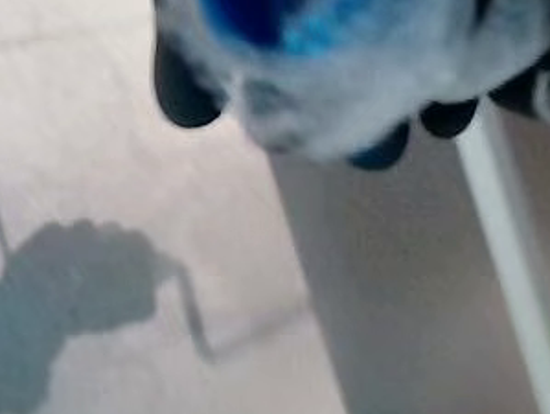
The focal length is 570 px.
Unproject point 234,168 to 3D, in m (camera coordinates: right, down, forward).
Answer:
(-0.039, -0.039, 0.572)

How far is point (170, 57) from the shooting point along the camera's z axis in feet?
0.441

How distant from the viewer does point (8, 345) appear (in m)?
0.471

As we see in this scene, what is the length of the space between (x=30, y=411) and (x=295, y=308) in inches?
9.21

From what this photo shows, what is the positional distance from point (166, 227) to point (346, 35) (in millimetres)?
473

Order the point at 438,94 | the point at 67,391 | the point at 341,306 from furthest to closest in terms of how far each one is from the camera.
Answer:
1. the point at 341,306
2. the point at 67,391
3. the point at 438,94

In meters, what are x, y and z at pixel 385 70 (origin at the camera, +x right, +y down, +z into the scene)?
(0.016, -0.020, 0.080)

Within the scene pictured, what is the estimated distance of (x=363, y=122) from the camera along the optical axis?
89 mm

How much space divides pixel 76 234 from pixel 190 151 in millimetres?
123

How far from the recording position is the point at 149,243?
20.69 inches

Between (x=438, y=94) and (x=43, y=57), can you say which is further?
(x=43, y=57)

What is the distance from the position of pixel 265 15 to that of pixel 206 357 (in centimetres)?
48.1

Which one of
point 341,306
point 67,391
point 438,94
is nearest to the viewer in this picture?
point 438,94

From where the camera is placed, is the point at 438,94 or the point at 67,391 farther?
the point at 67,391

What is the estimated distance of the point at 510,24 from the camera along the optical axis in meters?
0.082

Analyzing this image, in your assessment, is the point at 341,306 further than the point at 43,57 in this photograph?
Yes

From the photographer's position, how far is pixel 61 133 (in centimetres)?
50.9

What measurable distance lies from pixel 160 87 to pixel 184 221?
40.6 cm

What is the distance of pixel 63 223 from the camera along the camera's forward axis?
49.9 cm

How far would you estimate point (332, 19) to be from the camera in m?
0.074

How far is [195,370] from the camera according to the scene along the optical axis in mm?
528

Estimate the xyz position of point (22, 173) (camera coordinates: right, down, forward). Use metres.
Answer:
(-0.199, -0.029, 0.491)

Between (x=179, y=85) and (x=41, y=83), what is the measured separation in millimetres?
415
